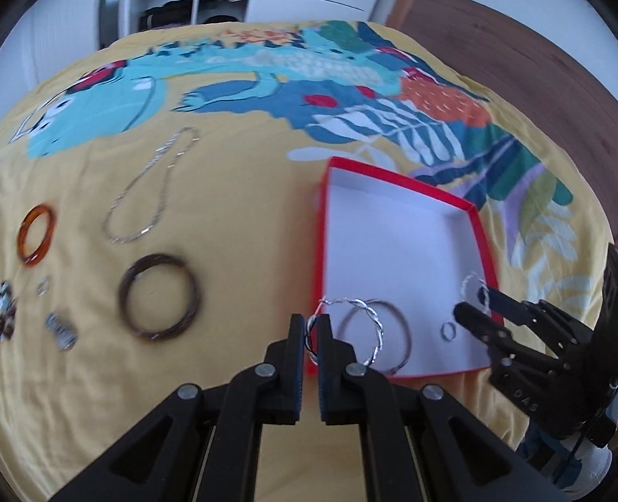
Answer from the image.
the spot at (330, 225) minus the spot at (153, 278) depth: 6.6 cm.
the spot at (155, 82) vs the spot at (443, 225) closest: The spot at (443, 225).
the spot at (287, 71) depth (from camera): 43.2 cm.
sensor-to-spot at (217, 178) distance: 24.7 cm.
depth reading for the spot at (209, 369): 15.9 cm.
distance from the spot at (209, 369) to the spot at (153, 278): 9.0 cm.
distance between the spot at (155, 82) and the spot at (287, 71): 27.5 cm.
